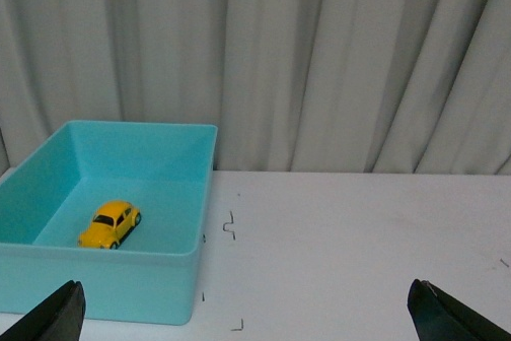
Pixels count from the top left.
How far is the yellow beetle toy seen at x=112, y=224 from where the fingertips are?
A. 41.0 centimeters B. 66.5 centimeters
A.
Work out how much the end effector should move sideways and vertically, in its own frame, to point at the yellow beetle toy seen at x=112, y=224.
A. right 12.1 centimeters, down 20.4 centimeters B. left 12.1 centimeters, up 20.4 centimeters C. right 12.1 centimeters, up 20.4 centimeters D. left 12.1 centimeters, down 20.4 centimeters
D.
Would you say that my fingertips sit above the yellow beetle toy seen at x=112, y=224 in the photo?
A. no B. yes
A.
